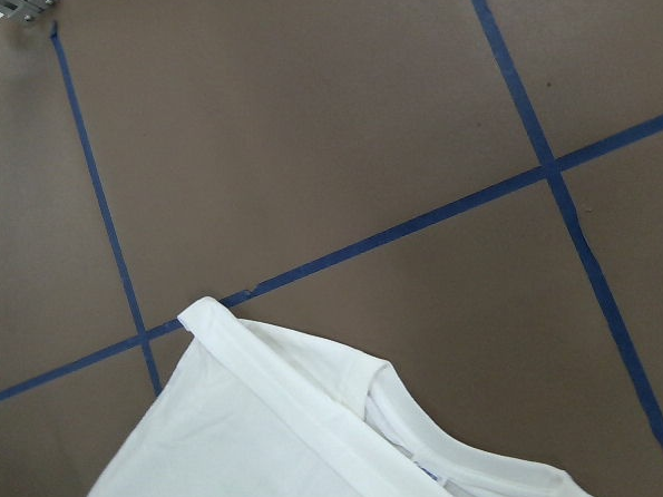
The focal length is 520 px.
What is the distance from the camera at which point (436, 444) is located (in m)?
0.39

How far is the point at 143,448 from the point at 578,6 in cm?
51.8

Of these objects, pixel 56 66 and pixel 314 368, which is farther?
pixel 56 66

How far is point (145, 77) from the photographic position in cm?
50.7

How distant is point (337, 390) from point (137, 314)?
0.21 m

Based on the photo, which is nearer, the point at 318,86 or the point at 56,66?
the point at 318,86

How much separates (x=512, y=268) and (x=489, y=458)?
139mm

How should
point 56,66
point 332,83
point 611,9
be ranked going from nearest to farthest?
1. point 611,9
2. point 332,83
3. point 56,66

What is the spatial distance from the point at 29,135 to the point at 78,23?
0.13m

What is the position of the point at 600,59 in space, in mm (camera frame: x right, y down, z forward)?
(188, -133, 361)

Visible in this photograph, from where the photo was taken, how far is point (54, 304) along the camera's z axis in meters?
0.54

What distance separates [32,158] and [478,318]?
0.49m

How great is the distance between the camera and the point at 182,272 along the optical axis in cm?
48.1

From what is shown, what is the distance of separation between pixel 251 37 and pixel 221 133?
0.09 meters

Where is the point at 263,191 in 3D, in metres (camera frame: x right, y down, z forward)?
(-0.060, -0.050, 0.453)

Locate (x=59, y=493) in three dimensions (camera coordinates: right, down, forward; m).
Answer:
(-0.279, 0.251, 0.526)

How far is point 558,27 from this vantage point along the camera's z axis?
372 millimetres

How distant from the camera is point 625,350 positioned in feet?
1.14

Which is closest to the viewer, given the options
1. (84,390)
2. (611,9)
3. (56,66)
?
(611,9)

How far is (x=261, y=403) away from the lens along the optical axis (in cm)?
43.6

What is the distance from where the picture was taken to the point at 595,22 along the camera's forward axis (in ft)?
1.19

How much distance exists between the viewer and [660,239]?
1.125 feet

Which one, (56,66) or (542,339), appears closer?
(542,339)
